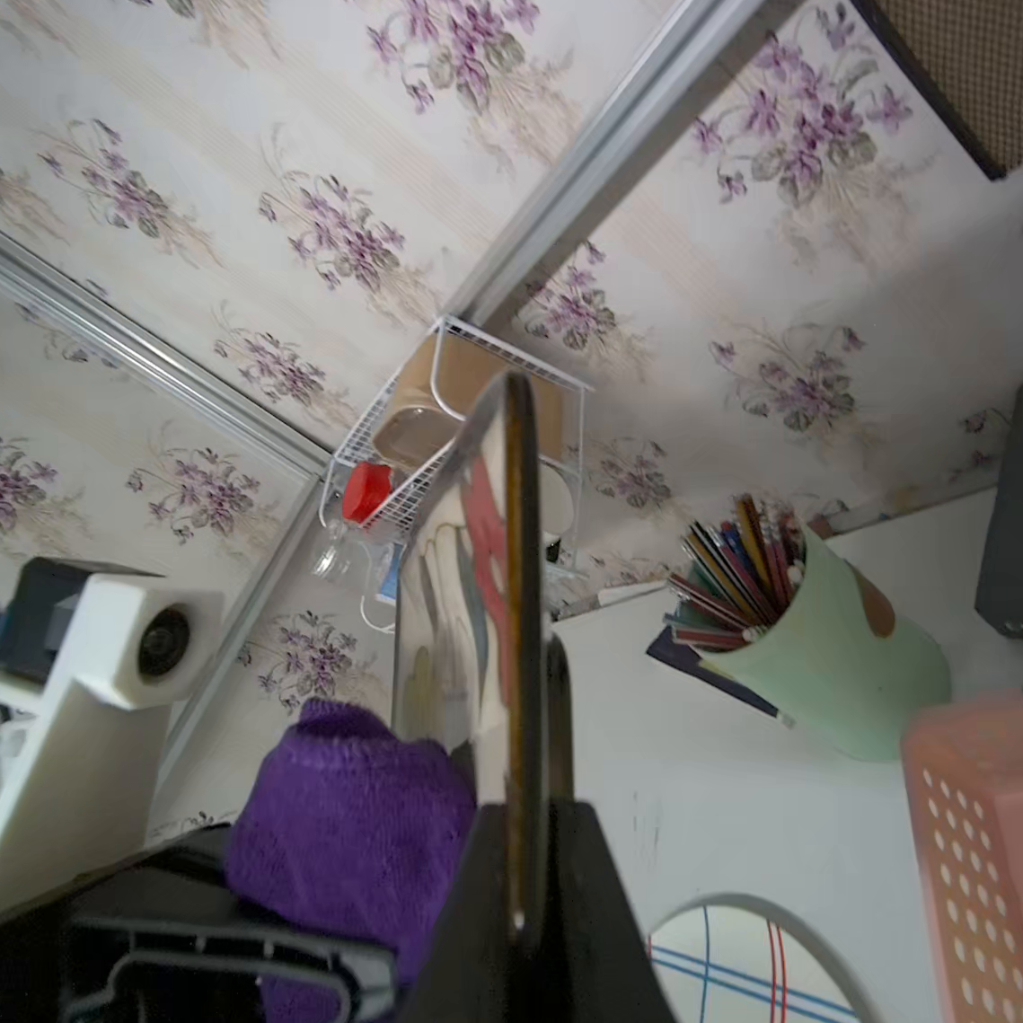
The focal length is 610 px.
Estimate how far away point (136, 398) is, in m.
0.724
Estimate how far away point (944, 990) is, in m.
0.268
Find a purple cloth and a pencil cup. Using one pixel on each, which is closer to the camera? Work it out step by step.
Purple cloth: pixel (352, 824), depth ~ 13.0 cm
Pencil cup: pixel (850, 666), depth ~ 38.1 cm
Depths: 13.0 < 38.1
Closer to the camera: purple cloth
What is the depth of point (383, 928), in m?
0.129
